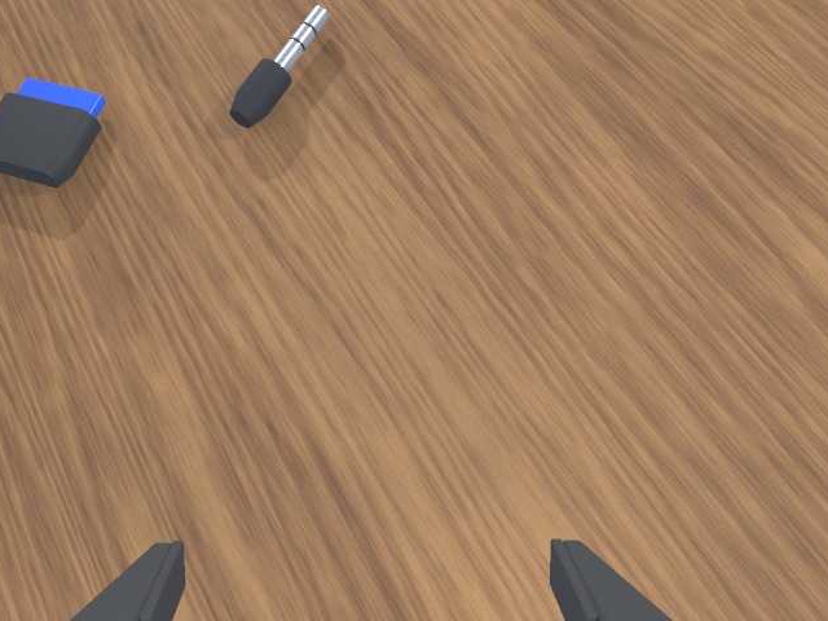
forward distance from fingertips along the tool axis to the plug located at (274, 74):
143 millimeters
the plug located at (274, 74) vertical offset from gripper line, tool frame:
102 millimeters up
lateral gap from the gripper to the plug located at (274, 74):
30 millimeters left
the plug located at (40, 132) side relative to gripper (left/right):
Left
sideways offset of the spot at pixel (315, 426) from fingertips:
14 millimeters left
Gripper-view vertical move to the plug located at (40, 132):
Up
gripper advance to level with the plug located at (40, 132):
147 millimeters
